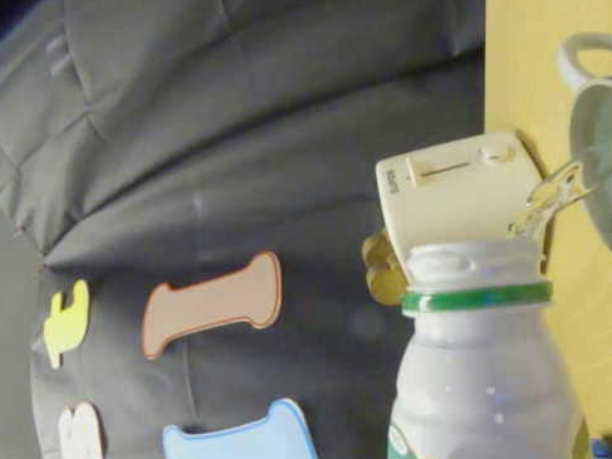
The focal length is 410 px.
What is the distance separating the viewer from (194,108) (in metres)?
0.834

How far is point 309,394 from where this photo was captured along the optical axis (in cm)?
57.2

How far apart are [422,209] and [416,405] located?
1.096 ft

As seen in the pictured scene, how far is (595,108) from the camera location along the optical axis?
117 mm

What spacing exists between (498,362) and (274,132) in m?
0.835

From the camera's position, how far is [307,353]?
613 millimetres

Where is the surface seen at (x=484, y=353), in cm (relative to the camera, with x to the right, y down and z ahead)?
(4.0, 3.2, 8.2)

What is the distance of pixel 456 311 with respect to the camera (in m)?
0.087

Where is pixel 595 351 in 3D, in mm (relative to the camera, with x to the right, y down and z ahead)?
(297, 142, 328)

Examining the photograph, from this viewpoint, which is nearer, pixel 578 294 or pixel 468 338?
pixel 468 338

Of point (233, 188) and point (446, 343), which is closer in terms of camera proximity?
point (446, 343)

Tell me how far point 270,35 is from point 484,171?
0.548 m

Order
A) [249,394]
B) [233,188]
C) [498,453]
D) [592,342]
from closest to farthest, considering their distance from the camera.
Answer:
[498,453], [592,342], [249,394], [233,188]

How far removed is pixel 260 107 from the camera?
83.9 cm

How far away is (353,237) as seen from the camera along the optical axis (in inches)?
28.23

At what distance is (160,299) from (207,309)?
5.70 inches

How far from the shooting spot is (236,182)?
0.886 m

